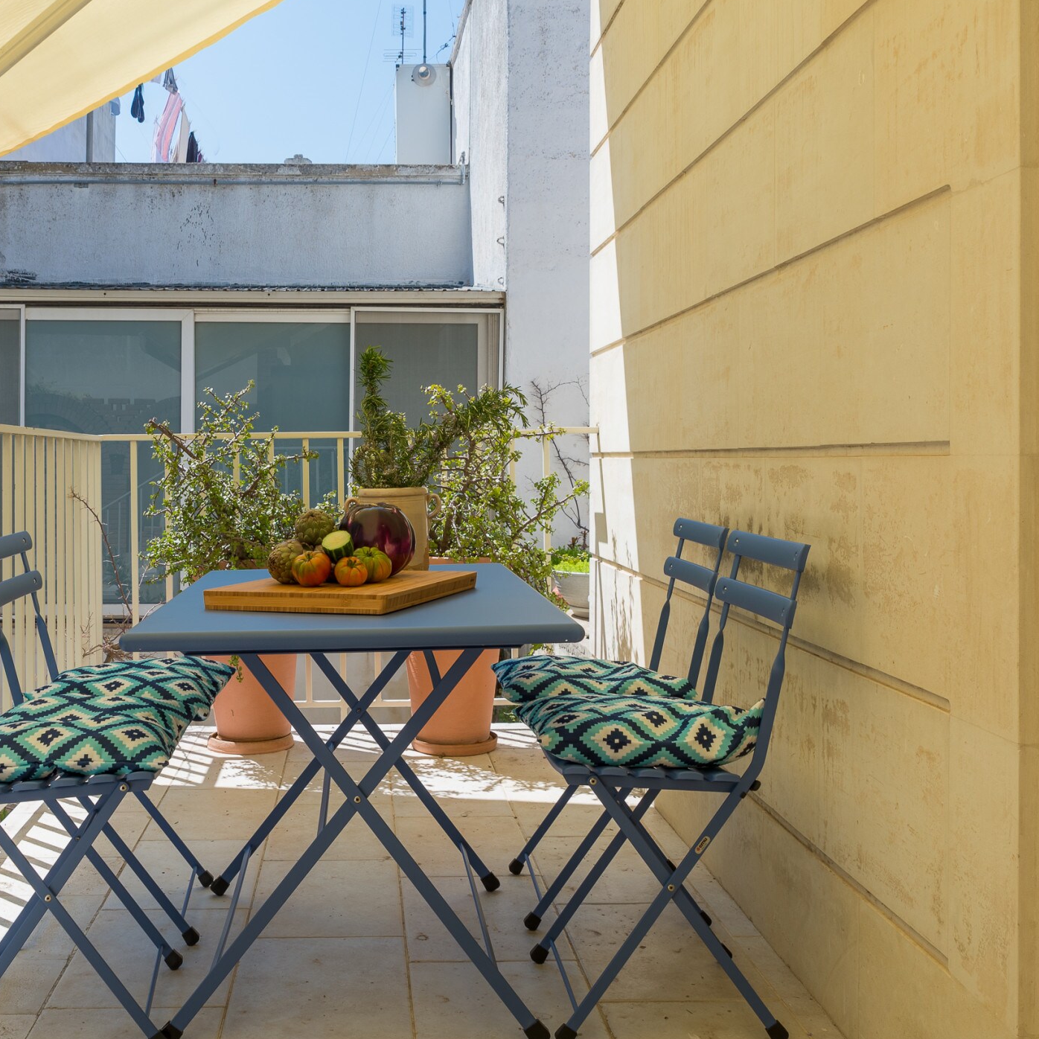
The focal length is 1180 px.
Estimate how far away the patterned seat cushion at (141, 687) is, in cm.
259.2
